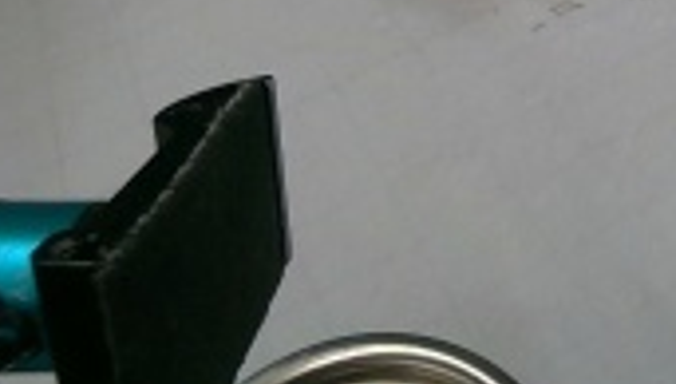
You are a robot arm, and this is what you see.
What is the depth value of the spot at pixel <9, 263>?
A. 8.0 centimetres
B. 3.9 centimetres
A. 8.0 centimetres
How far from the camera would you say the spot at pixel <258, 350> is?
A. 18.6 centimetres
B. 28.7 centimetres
A. 18.6 centimetres
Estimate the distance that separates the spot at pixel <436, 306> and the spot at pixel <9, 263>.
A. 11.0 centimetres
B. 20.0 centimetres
A. 11.0 centimetres
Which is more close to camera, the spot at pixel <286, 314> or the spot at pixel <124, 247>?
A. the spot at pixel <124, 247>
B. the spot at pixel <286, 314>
A. the spot at pixel <124, 247>
